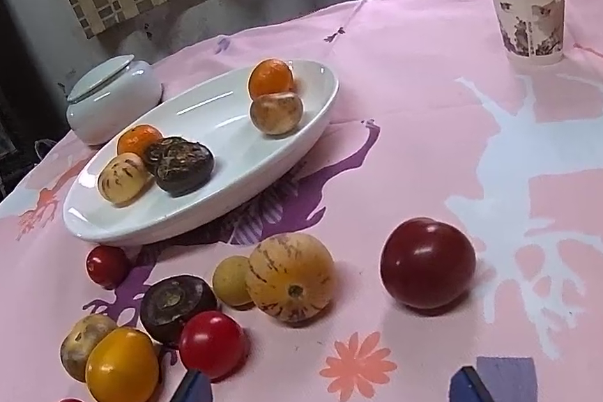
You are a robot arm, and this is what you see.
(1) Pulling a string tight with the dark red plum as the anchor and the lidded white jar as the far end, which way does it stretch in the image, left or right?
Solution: left
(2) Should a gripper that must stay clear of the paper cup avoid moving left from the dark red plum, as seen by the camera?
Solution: no
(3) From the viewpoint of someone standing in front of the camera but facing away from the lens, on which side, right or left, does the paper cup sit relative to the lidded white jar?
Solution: right
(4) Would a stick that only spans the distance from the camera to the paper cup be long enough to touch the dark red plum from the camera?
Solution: yes
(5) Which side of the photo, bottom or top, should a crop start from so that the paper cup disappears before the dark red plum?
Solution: top
